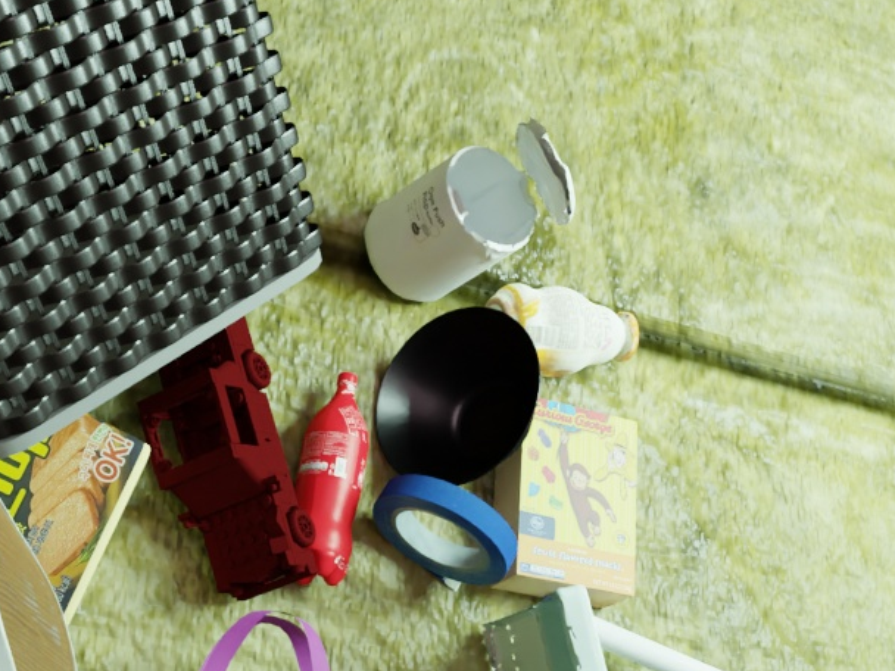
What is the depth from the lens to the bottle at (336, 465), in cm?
85.1
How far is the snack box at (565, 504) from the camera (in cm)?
92.0
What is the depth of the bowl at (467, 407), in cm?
88.8
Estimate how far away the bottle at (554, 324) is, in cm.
94.3
